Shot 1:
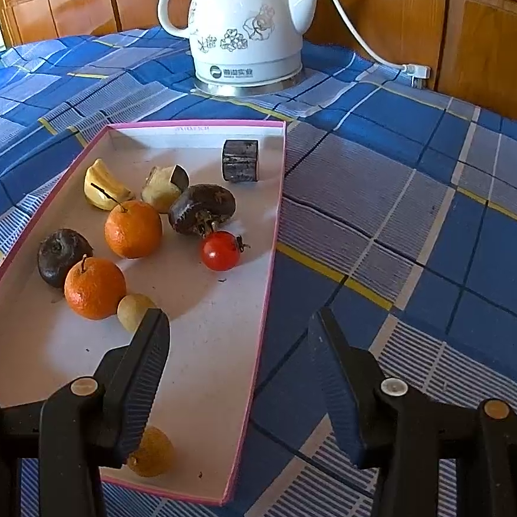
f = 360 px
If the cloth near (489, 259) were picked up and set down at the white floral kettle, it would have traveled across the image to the left.
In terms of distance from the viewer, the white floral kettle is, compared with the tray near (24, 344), farther.
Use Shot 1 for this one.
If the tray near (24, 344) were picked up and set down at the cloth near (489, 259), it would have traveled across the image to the right.
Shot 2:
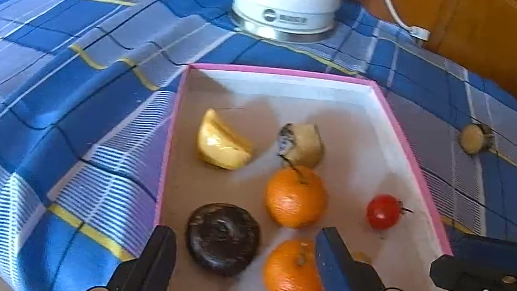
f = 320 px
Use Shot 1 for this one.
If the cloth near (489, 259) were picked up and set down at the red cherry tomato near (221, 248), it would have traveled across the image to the left.
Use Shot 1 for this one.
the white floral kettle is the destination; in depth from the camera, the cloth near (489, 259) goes farther
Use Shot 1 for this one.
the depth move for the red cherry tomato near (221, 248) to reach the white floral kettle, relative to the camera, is farther
